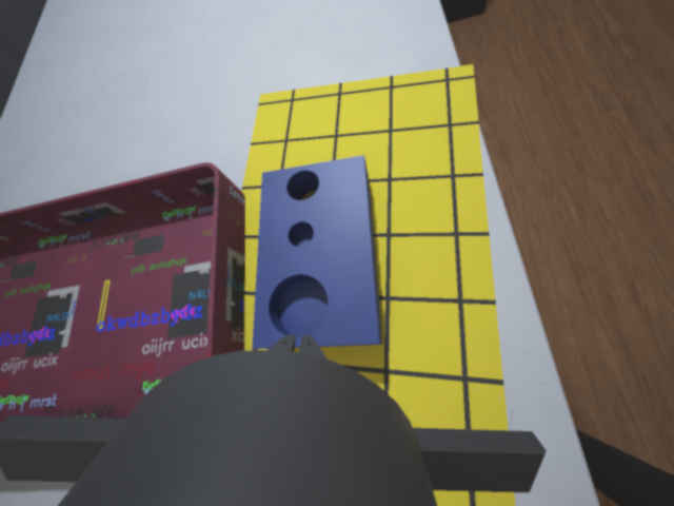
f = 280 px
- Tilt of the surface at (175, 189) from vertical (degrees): 0 deg
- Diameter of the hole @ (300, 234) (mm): 24 millimeters
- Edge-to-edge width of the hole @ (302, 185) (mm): 32 millimeters
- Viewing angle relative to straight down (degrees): 22 deg
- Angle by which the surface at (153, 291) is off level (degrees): 0 deg
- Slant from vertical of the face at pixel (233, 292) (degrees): 0 deg
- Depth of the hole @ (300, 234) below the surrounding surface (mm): 16 millimeters
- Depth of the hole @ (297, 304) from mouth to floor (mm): 22 millimeters
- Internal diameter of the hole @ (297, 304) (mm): 50 millimeters
